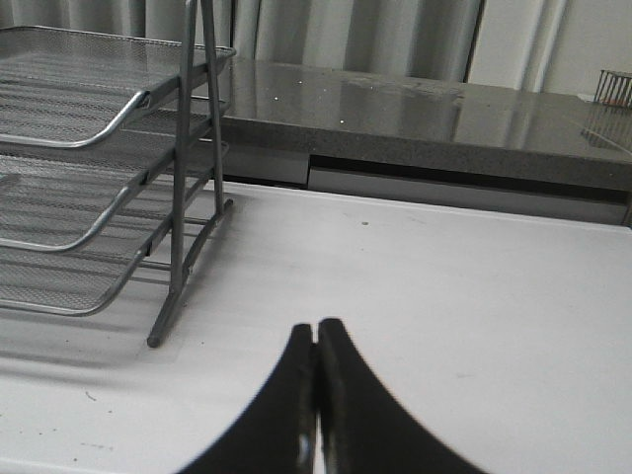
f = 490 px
In terms of distance from the camera, by what margin does point (579, 100) exceed point (250, 387)?

Approximately 74.3cm.

In terms of distance from the camera, by what margin does point (593, 297) exceed point (245, 395)?

Approximately 16.8cm.

In terms of distance from the camera, by what margin does point (164, 265) exceed point (301, 352)?

Approximately 36.4cm.

From the camera, how far is point (608, 422)?

Depth: 35.6cm.

